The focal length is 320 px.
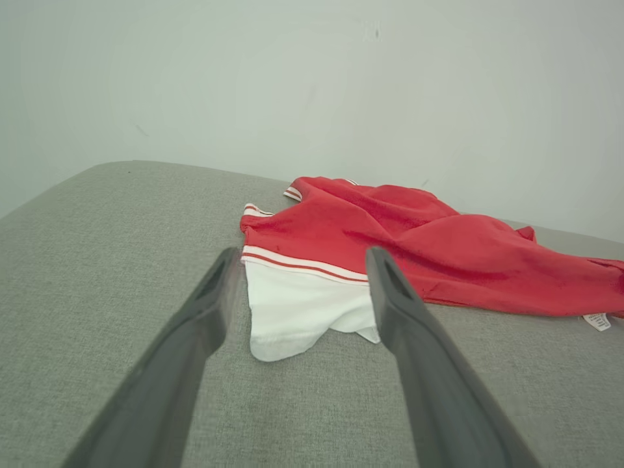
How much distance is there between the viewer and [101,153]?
581 millimetres

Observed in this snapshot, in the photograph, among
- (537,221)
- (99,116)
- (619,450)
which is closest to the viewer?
(619,450)

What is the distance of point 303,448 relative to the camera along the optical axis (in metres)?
0.185

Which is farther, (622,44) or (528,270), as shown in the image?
(622,44)

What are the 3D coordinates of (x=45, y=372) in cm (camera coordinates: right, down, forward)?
(-16.2, 8.4, 18.5)

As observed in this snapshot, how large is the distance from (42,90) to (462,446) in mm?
735

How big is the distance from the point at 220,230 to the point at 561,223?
793 millimetres

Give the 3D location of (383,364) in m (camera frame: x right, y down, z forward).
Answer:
(0.051, 0.093, 0.231)

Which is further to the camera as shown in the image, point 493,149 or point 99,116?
point 493,149

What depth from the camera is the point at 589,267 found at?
31.7cm

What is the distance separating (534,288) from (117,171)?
51.4 cm

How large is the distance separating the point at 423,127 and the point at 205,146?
0.415m

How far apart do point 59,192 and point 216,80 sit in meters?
0.308

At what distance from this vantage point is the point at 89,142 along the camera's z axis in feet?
1.865

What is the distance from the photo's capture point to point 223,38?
505 mm

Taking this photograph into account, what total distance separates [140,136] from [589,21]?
2.711 ft

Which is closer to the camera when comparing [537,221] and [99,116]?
[99,116]

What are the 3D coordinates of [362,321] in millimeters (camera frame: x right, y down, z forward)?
(38, 66, 243)

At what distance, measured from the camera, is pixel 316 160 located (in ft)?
2.037

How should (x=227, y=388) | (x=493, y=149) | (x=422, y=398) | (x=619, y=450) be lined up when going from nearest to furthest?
(x=422, y=398) → (x=227, y=388) → (x=619, y=450) → (x=493, y=149)

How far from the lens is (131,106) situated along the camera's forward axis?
0.544m

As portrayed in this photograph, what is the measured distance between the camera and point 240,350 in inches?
8.62

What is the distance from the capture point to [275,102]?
0.560 metres
